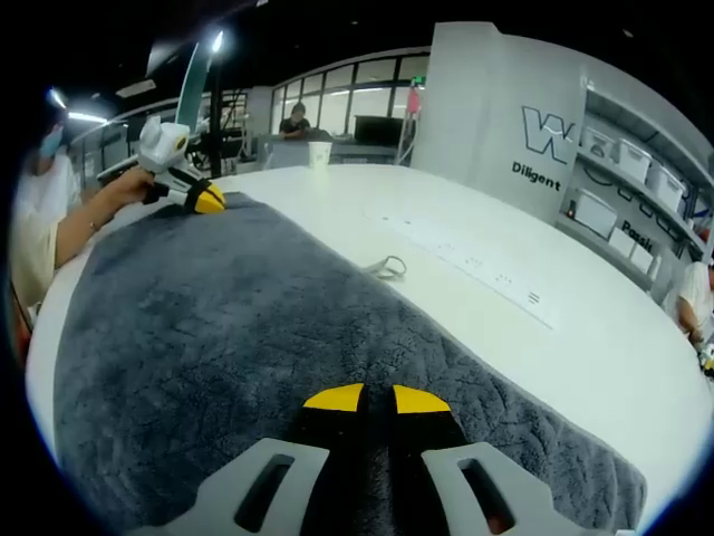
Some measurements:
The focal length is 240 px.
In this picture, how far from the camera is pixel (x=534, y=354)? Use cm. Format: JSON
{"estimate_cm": 15.5}

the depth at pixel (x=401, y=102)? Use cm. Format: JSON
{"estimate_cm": 288.1}

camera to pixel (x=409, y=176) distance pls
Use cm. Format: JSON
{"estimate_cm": 74.3}

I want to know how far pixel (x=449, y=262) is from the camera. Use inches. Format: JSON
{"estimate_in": 10.2}

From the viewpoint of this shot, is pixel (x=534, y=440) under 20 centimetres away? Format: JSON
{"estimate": true}

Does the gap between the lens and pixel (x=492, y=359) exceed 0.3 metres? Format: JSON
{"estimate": false}

